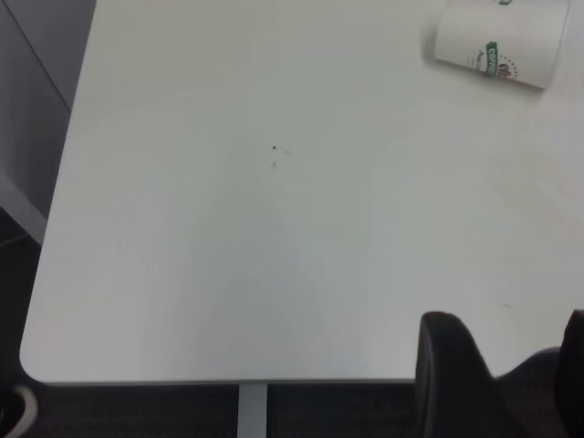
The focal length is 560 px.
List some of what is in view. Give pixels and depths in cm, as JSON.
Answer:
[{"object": "cup", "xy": [497, 41], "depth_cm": 55.0}]

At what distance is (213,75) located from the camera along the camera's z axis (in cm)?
62.0

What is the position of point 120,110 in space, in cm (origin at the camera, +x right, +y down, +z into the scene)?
(-19.0, -12.3, 60.4)

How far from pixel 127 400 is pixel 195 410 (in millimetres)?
158

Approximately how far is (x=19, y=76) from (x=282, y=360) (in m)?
0.601

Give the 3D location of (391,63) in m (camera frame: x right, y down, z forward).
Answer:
(0.102, -0.179, 0.619)

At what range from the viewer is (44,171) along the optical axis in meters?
0.883

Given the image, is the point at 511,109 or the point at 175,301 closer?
the point at 175,301

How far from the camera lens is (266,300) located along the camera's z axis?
0.507 metres

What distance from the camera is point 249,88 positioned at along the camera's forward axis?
611mm

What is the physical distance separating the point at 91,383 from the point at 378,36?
0.466m

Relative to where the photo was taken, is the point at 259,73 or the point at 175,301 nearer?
the point at 175,301

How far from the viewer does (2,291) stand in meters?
1.390

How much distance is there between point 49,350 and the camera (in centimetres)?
49.5

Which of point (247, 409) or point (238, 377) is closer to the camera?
point (238, 377)

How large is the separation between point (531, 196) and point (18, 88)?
69.9cm

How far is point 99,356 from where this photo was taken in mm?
491

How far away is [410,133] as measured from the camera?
57.9 cm
